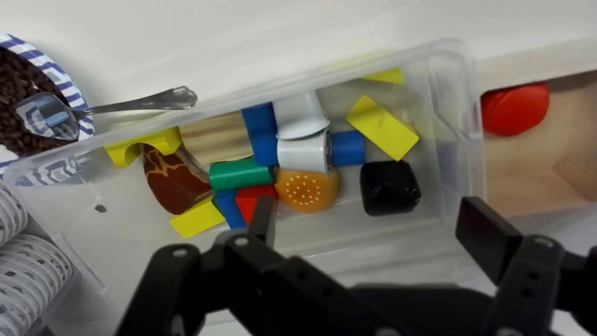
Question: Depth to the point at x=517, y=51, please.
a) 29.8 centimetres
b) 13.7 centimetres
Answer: a

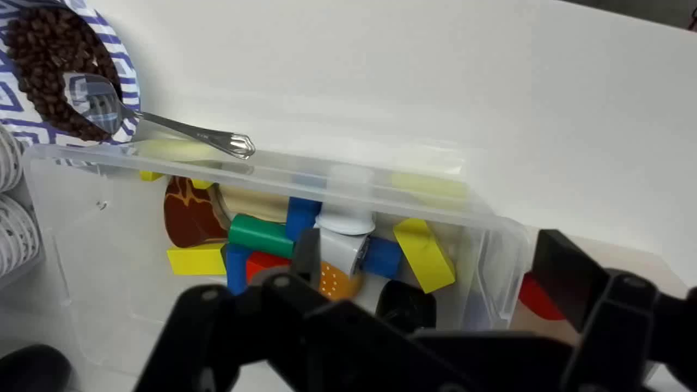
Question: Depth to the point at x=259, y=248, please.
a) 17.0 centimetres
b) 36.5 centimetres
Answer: b

